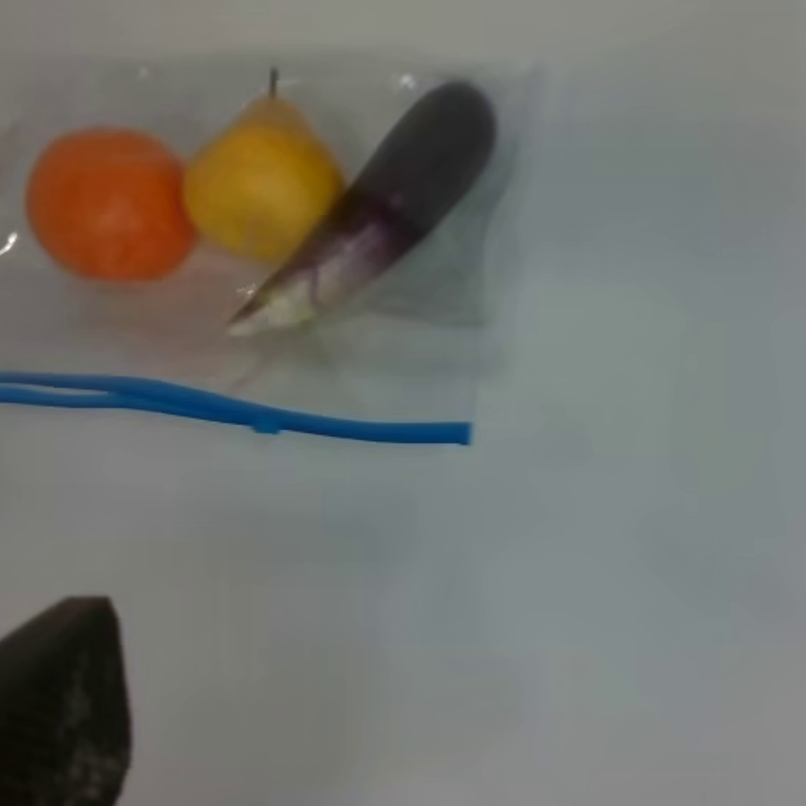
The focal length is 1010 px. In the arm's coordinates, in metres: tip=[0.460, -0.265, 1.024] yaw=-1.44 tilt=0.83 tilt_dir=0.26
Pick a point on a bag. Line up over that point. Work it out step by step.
Bag: pixel (452, 286)
Spot straight below the gripper: below the picture
Gap right in the picture: about -0.060 m
Gap up in the picture: about 0.240 m
Picture right, in the arm's axes = (cos(yaw), sin(yaw)) = (cos(-1.44), sin(-1.44)) = (0.130, -0.991)
Picture up, in the arm's axes = (-sin(yaw), cos(yaw)) = (0.991, 0.130)
Move = gap right * picture right + gap up * picture up = -0.060 * (0.130, -0.991) + 0.240 * (0.991, 0.130) = (0.230, 0.091) m
New position = tip + move = (0.460, -0.265) + (0.230, 0.091) = (0.690, -0.174) m
Distance to move = sqrt(0.230^2 + 0.091^2) = 0.247 m
Lined up to begin with (within 0.02 m)? 0.247 >= 0.02, so no
